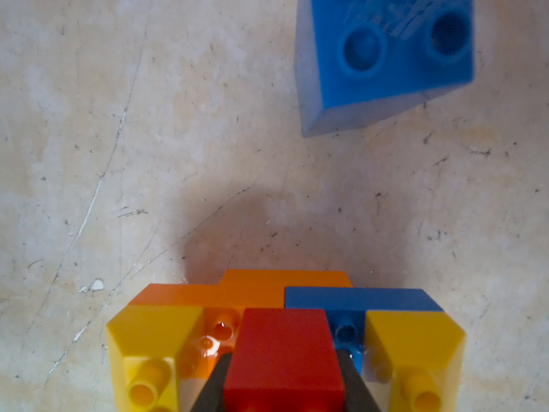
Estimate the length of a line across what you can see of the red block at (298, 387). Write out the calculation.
Real span ≈ 2.9 cm
Edges: (224, 387), (343, 387)
Span in the image = 343 − 224 = 119 px
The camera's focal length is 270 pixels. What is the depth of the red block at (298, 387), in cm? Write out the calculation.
Distance = focal length × real span / span in the image = 270 × 2.9 / 119 = 6.6 cm
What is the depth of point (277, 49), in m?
0.12
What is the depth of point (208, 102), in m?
0.12
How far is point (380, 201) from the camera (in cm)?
12.9
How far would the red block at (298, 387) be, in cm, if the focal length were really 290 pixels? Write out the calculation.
Distance = focal length × real span / span in the image = 290 × 2.9 / 119 = 7.1 cm
